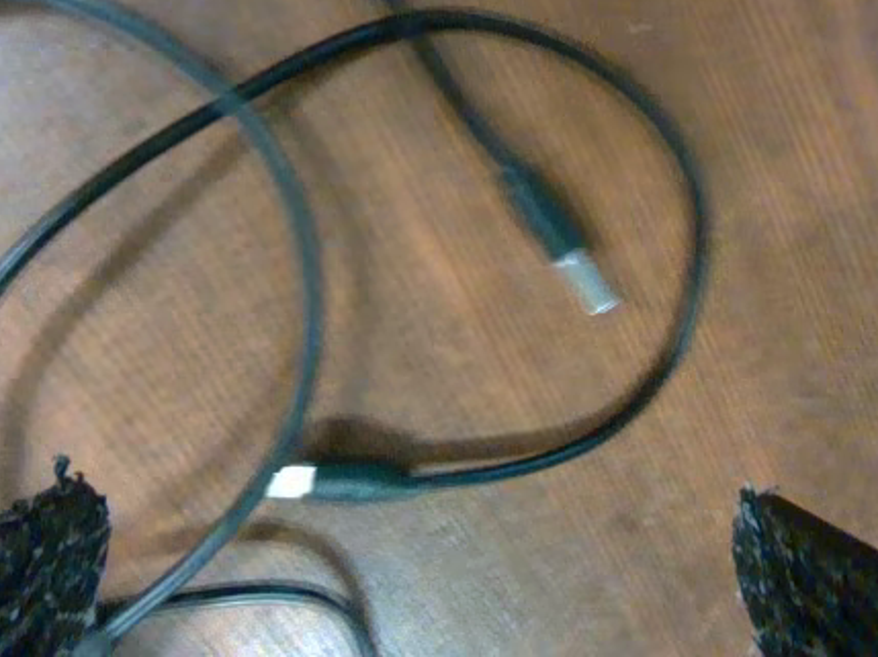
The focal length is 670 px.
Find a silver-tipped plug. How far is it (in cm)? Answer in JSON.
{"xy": [578, 267], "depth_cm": 13.9}
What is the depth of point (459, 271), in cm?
13.5
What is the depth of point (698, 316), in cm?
14.6
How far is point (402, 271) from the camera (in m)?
0.132
